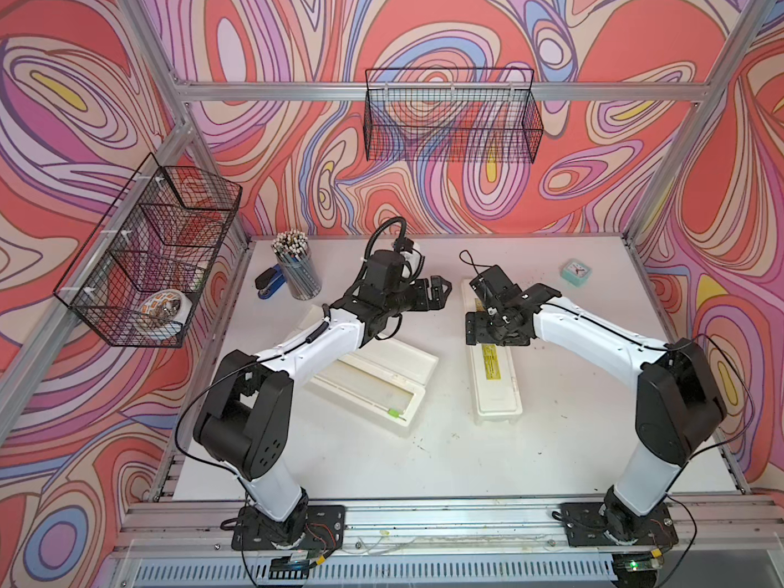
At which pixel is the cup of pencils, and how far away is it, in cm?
(292, 248), 95.3 cm
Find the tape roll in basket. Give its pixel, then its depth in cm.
(165, 305), 74.3 cm
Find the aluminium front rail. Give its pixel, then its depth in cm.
(458, 547), 73.6 cm
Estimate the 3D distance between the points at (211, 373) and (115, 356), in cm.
23.5
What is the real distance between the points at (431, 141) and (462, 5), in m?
0.30
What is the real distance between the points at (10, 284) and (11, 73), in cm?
28.9
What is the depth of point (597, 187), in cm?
114.0
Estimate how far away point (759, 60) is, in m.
0.81
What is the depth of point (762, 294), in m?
0.79
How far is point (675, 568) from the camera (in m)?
0.69
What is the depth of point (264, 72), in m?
0.90
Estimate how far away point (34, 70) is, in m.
0.59
